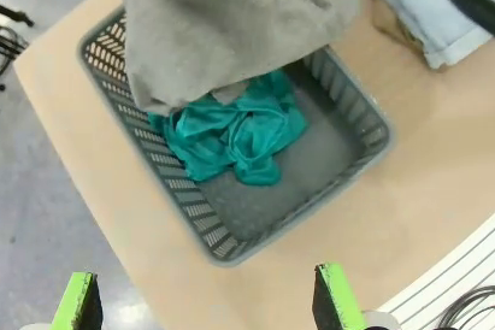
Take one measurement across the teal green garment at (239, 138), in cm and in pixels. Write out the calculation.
True span ≈ 15.4 cm
Edges: (182, 159), (303, 117)
Span in pixels = √((303 - 182)² + (159 - 117)²) = 128 px
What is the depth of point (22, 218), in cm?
151.5
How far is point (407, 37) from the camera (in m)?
0.504
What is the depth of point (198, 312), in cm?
52.6
